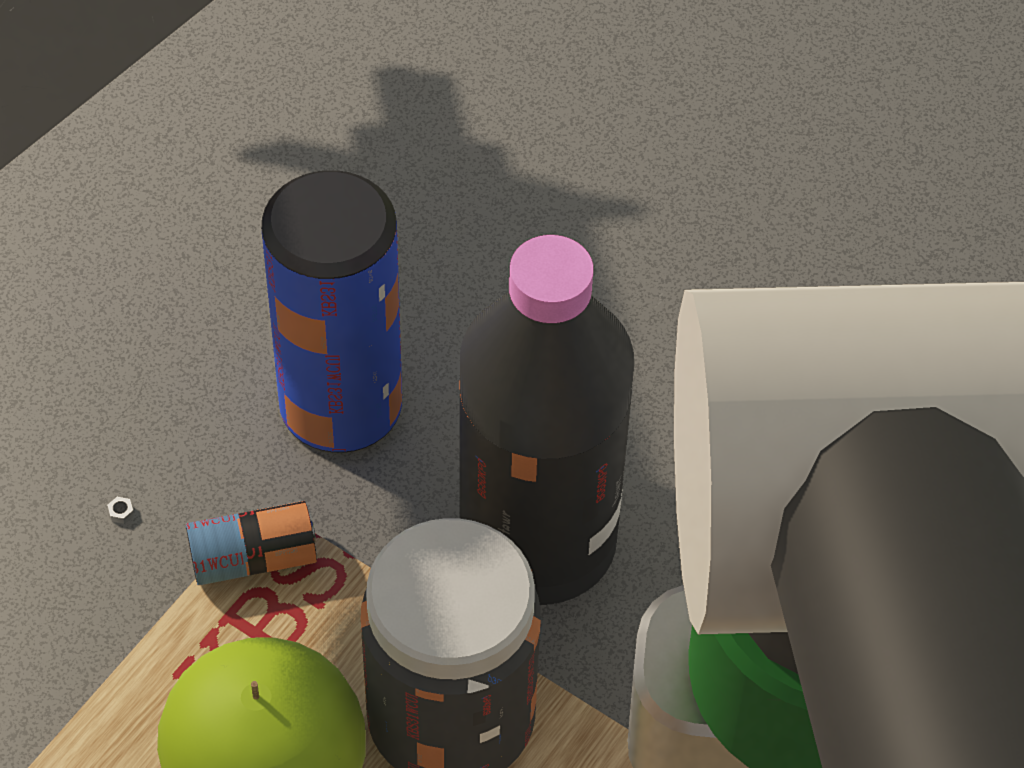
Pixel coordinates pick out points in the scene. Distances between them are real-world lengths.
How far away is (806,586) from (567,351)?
0.42m

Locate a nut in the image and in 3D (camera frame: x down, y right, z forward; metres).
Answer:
[118, 504], at (0.051, -0.165, 1.109)

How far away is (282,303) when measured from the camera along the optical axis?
1046 mm

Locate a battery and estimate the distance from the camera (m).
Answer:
[251, 542], 1.072 m

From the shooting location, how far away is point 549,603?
108.7cm

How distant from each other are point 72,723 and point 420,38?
38.8 cm

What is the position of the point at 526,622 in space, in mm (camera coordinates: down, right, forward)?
(87, 5, 964)

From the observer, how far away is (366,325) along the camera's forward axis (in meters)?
1.05

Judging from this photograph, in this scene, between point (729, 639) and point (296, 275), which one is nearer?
point (729, 639)

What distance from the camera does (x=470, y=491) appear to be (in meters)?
1.04

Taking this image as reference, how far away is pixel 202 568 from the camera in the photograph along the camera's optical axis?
3.512 ft

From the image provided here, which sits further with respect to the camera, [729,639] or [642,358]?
[642,358]

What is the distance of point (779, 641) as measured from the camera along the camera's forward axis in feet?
2.13

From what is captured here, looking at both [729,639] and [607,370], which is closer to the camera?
[729,639]

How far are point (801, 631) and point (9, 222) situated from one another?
0.72 meters

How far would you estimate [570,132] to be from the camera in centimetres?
122.9

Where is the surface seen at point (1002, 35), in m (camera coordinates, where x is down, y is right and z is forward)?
(-0.168, 0.236, 1.267)

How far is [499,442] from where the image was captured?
0.99m

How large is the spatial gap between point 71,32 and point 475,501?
1192mm
